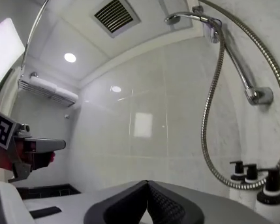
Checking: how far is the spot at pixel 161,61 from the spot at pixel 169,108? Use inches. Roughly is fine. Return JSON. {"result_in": 15}
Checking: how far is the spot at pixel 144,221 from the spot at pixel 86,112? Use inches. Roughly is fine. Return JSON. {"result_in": 40}
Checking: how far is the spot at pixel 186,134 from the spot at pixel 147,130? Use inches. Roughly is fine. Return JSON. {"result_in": 8}
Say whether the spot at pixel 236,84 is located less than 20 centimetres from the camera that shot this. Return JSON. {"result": false}
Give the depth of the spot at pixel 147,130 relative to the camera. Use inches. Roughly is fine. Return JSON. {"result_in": 21}
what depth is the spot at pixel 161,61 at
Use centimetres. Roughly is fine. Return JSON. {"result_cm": 66}
